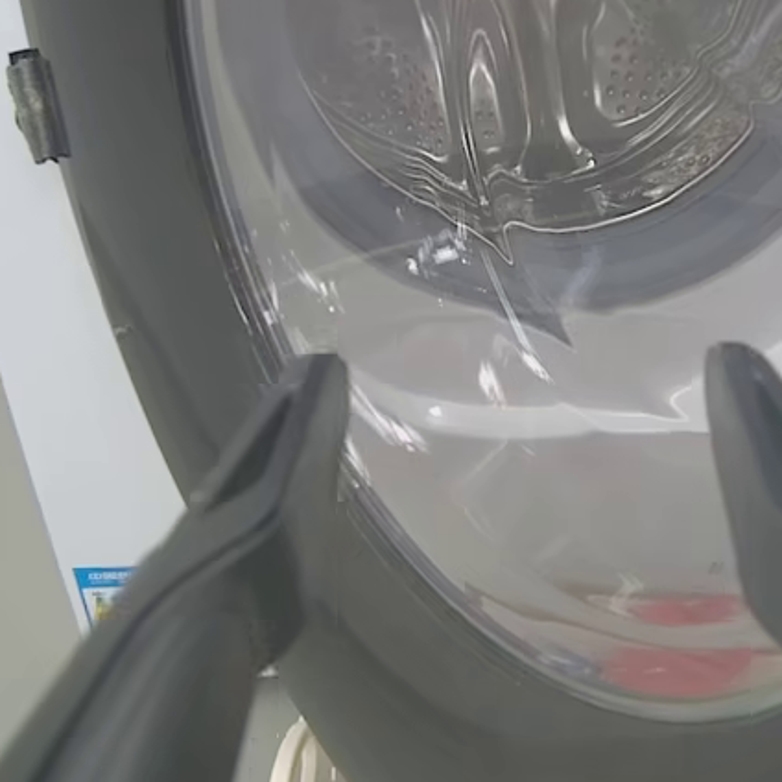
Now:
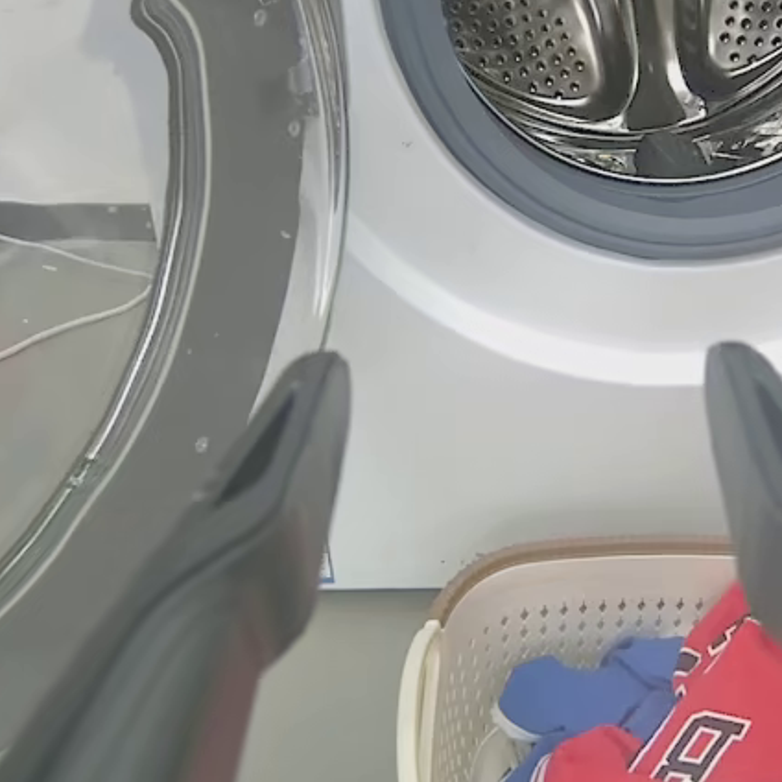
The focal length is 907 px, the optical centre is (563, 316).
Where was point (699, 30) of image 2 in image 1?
[586, 82]
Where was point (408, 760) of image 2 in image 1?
out of view
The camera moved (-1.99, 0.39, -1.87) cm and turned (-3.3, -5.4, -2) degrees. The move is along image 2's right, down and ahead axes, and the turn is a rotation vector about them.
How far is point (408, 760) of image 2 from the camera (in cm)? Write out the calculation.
Match in image 1: out of view, so can't triangulate
Depth ≈ 42.1 cm
